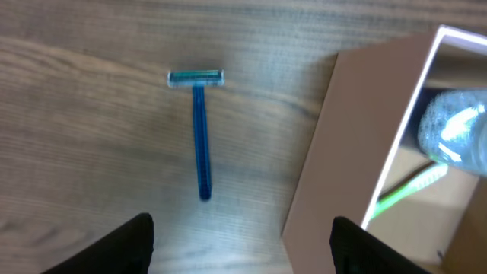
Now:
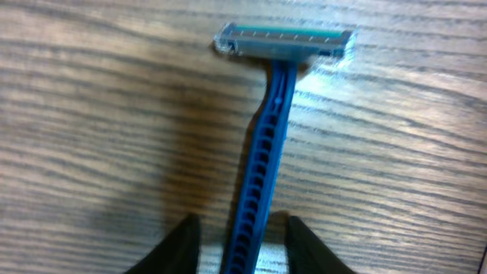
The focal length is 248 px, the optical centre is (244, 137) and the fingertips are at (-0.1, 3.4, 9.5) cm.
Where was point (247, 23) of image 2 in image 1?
[178, 70]
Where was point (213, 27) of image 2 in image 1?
[163, 71]
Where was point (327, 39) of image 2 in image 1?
[213, 76]
